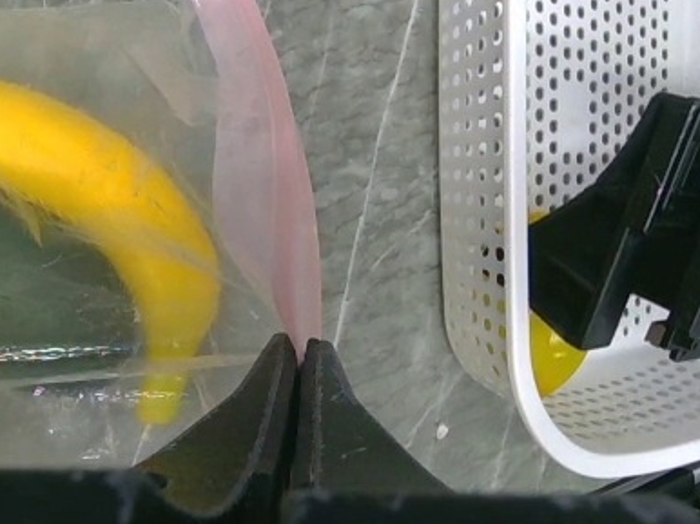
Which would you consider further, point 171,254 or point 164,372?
point 164,372

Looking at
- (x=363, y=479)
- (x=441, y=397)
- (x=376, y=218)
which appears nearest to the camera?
(x=363, y=479)

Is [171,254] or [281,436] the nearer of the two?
[281,436]

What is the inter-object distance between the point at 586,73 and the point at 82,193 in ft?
0.974

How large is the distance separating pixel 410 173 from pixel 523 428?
16.9cm

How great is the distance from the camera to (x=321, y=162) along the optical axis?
343 mm

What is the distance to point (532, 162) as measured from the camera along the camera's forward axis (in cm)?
40.2

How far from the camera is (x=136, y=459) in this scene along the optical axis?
1.015 ft

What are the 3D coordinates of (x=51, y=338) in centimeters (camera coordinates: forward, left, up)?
(28.1, 12.0, -3.1)

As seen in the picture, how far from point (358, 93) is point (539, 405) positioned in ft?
0.558

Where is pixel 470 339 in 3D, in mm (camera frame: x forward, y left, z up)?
(354, -60, -39)

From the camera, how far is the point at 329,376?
4.64 inches

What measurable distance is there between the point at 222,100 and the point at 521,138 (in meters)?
0.129

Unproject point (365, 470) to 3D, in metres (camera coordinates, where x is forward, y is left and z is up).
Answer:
(0.080, -0.002, -0.024)

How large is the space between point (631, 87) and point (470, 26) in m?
0.159

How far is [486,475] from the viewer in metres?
0.410

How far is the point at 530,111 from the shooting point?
397mm

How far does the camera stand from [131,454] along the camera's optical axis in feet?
1.011

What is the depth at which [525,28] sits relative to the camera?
0.285m

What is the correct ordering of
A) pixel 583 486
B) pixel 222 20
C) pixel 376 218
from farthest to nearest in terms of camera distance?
pixel 583 486 → pixel 376 218 → pixel 222 20

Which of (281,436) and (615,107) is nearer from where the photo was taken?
(281,436)

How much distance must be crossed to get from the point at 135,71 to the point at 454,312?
193 mm

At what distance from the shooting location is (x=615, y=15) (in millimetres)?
425
